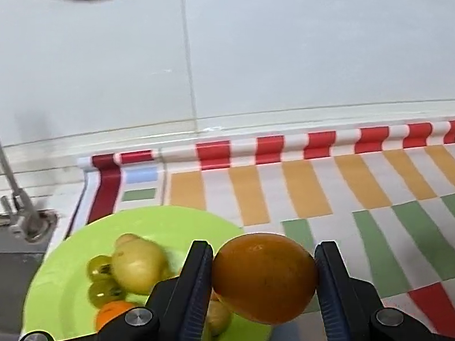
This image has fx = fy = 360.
Q1. To group a napkin with the green plate at x=57, y=306, which side of the photo, left or right, should it be placed on?
A1. left

Q2. If this photo were rotated 180 degrees, which side would the green plate at x=57, y=306 be on, right or left?
A2. right

